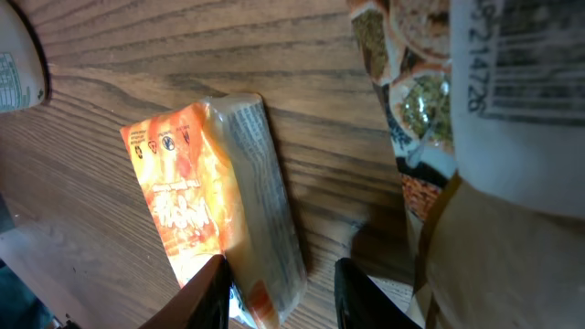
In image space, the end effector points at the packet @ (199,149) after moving up.
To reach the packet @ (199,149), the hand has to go left.
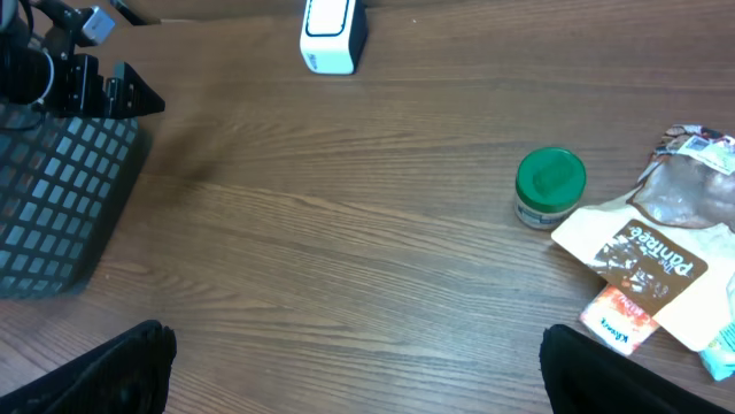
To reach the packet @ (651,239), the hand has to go right.
